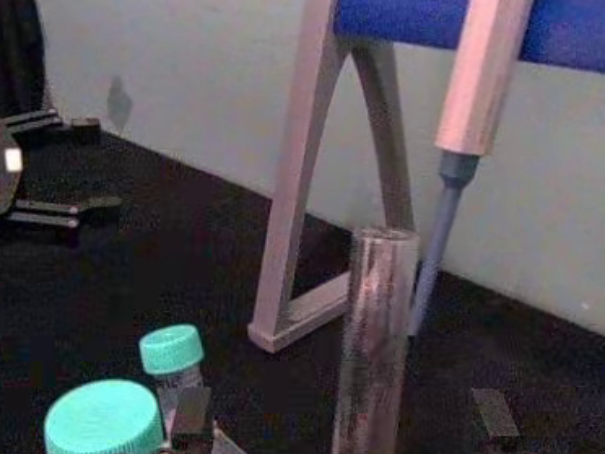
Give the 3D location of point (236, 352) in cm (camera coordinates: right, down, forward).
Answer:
(-4.4, 8.3, 42.9)

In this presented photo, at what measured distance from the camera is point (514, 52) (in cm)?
28.0

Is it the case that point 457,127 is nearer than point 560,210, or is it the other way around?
point 457,127

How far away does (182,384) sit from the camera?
0.758ft

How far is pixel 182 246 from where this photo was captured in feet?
1.856

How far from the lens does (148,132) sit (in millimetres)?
804

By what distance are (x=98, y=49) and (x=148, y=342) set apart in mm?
688

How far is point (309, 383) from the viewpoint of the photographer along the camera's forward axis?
1.310 ft

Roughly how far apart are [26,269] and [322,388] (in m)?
0.285

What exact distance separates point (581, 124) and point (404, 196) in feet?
0.439

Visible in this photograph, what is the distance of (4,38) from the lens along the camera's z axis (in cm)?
91.1

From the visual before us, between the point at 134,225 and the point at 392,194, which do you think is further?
the point at 134,225

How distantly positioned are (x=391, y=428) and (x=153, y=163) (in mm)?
623

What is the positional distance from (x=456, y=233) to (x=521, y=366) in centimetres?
12.9

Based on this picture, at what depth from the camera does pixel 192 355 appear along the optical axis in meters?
0.231

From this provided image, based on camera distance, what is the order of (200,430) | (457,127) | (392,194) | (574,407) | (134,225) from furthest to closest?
(134,225) → (392,194) → (574,407) → (457,127) → (200,430)

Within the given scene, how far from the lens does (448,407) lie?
0.376 m

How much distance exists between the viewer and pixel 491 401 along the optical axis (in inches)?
6.13

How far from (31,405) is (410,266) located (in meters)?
0.299

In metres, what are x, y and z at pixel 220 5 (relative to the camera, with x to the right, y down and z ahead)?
(-0.081, -0.219, 0.627)

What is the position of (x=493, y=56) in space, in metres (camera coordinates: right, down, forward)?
(0.083, -0.075, 0.275)

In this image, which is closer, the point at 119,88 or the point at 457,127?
the point at 457,127

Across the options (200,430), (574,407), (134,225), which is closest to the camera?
(200,430)
